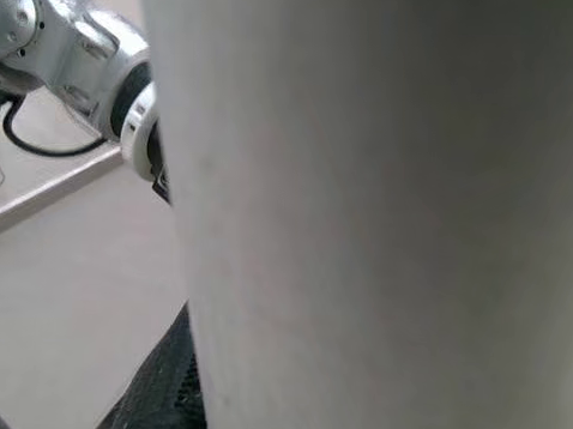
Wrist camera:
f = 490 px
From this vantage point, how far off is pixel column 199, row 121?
51 millimeters.
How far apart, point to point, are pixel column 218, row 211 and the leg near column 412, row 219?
21 millimeters.
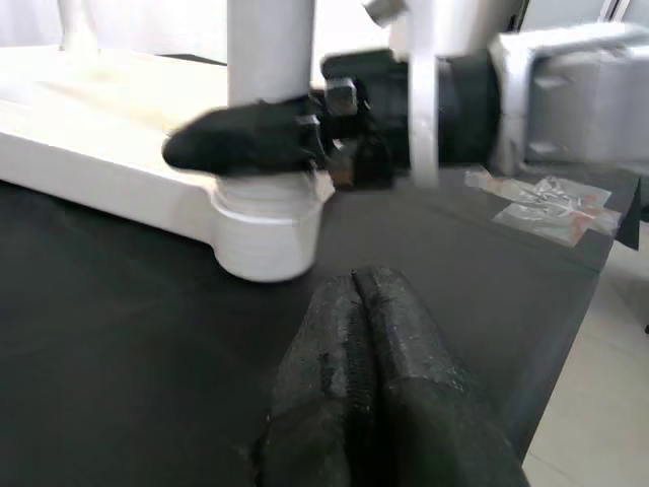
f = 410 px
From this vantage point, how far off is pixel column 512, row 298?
261 millimeters.
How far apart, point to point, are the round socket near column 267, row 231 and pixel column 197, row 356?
72 millimeters.
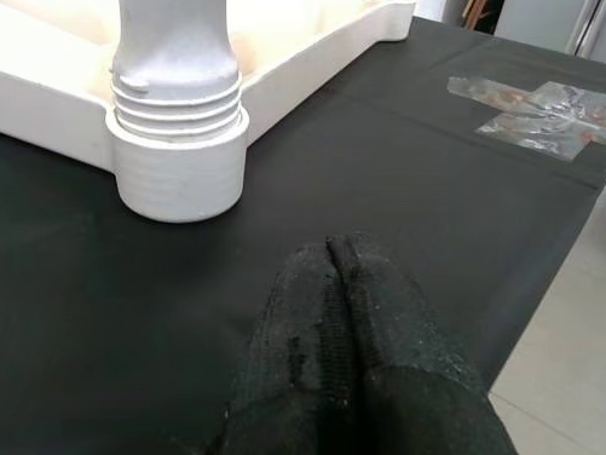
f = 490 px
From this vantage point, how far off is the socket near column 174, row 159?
214 millimeters.
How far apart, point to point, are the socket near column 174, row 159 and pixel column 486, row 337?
151 millimeters.
